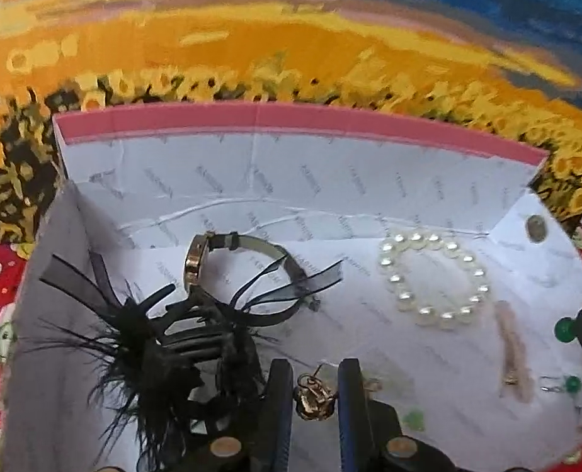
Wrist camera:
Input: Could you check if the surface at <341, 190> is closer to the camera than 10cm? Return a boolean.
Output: false
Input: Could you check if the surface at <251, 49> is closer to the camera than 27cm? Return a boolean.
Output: true
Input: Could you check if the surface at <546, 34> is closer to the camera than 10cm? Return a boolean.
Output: false
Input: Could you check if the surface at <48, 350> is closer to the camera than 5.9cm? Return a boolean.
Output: false
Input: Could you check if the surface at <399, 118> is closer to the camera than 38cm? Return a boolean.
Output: true
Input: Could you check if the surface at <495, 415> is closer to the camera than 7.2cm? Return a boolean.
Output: false
